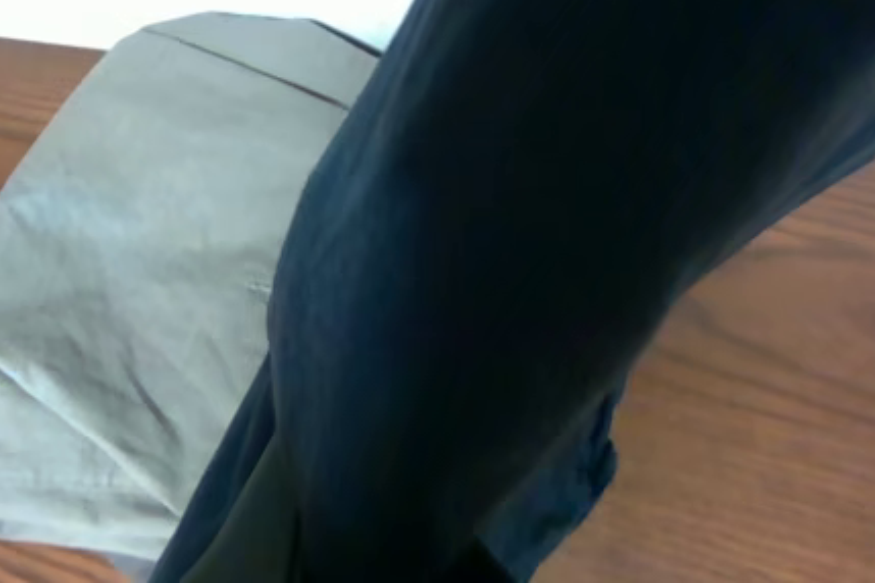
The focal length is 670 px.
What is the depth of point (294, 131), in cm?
34.5
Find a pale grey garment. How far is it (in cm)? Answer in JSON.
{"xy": [90, 351], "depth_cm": 30.5}
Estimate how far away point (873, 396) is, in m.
0.319
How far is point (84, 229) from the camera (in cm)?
33.4
